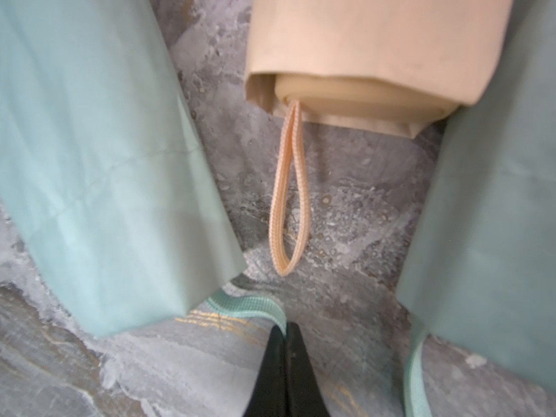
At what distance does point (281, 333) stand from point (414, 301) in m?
0.048

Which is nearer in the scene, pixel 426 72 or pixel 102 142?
pixel 426 72

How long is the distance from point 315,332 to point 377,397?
0.036 meters

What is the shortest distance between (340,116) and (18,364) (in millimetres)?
188

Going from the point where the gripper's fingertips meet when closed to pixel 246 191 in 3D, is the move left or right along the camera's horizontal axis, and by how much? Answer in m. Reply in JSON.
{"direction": "left", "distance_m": 0.018}

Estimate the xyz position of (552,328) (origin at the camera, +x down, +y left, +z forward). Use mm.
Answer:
(22, -54, 44)

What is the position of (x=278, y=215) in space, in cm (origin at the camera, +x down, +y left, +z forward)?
(0.2, 0.0, 8.4)

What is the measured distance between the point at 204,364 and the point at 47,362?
0.266 ft

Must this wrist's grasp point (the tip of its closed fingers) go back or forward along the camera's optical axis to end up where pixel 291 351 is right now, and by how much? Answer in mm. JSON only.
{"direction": "back", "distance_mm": 18}

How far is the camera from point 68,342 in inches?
4.58

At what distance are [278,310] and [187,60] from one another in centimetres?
10.2

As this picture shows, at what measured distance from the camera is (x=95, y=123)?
7.5 cm

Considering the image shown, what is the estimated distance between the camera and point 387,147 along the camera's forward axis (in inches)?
3.41

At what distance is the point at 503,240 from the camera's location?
48 mm

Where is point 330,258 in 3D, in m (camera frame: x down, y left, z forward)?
(0.019, -0.021, 0.094)

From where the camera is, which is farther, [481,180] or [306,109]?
[306,109]

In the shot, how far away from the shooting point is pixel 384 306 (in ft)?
0.301

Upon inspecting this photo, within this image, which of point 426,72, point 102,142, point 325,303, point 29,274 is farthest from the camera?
point 29,274

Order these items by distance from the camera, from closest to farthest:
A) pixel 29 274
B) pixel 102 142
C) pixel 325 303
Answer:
pixel 102 142 < pixel 325 303 < pixel 29 274

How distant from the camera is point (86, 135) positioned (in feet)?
0.245

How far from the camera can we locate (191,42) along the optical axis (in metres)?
0.094

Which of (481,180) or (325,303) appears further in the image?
(325,303)

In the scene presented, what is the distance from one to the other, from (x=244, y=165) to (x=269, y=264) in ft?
0.128

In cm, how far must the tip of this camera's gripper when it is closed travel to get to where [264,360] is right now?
2.4

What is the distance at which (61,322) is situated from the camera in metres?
0.116

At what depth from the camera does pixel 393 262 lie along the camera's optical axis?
9.0 centimetres

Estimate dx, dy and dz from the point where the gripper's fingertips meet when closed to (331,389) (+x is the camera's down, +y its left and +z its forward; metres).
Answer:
(0.022, -0.018, 0.003)
